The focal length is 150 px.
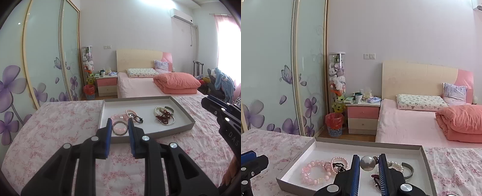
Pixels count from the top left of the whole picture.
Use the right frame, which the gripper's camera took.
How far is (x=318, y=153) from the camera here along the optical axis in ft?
1.329

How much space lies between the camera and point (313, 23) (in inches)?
71.52

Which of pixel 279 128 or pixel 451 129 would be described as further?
pixel 279 128

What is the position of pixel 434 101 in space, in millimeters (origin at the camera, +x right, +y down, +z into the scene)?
(933, 22, 1796)

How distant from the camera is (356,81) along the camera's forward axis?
2.325 meters

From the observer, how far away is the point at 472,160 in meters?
0.329

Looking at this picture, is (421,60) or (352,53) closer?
(421,60)

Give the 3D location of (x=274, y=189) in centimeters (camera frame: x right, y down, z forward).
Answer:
(-20.1, 19.4, 25.1)

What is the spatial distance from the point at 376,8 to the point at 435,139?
2.030 metres

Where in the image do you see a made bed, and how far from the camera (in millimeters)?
(418, 124), 1364 millimeters

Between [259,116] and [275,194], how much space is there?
3.410 ft

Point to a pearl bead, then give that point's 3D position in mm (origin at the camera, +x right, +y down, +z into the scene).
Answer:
[367, 163], at (5, 54, 117)

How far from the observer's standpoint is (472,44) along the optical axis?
73.36 inches

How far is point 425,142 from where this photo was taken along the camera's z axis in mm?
1029

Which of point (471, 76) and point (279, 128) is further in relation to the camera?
point (471, 76)

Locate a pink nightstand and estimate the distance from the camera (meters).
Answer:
[362,119], 2.046 meters

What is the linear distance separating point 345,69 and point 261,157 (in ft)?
7.322

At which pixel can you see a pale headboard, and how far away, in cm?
(416,80), 209.2 cm

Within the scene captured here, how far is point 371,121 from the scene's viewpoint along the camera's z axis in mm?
2025

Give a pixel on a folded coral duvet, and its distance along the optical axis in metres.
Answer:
(475,121), 0.925 metres

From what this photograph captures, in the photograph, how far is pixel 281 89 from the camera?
1.336 meters

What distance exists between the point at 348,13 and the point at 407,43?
1044 mm
